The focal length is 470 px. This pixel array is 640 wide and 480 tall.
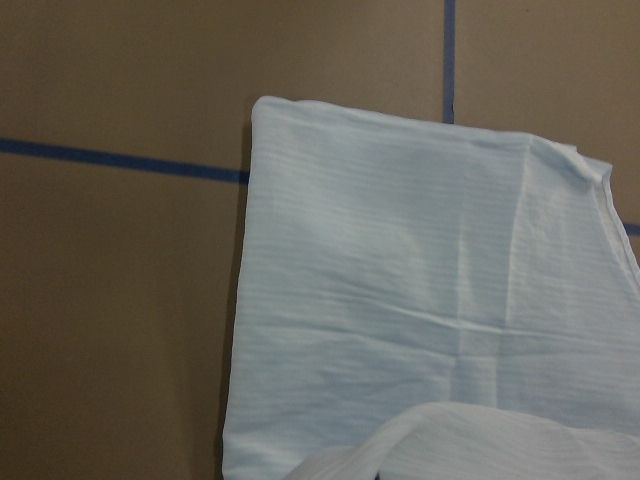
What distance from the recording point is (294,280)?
0.336 m

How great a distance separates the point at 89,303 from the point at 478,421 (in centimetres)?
26.7

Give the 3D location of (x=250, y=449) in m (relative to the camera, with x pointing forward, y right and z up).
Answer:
(0.309, -0.046, -0.137)

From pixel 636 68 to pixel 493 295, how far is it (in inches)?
10.31

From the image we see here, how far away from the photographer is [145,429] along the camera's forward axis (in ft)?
0.995

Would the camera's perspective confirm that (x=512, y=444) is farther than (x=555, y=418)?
No

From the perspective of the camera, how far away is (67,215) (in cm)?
32.2

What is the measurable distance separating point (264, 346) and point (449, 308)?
140 millimetres

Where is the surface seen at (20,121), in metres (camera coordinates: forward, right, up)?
(0.330, -0.214, 0.086)

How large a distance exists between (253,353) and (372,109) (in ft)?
0.691

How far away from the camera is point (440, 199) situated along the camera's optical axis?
0.365 m

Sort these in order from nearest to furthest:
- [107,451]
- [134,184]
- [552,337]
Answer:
[107,451] < [134,184] < [552,337]

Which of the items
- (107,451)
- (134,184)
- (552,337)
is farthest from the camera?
(552,337)

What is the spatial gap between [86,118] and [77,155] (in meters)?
0.030

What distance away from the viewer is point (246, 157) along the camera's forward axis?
1.149 ft

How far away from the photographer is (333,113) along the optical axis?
364 mm

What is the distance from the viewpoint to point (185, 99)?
35.2 centimetres

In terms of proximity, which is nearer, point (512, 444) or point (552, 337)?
point (512, 444)

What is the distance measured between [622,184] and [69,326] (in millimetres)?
447

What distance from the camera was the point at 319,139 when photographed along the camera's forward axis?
35.9 cm

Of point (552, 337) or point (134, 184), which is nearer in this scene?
point (134, 184)

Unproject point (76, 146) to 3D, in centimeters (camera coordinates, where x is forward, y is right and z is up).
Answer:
(33.3, -17.5, 6.9)

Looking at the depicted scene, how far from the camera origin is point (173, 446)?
0.997 feet
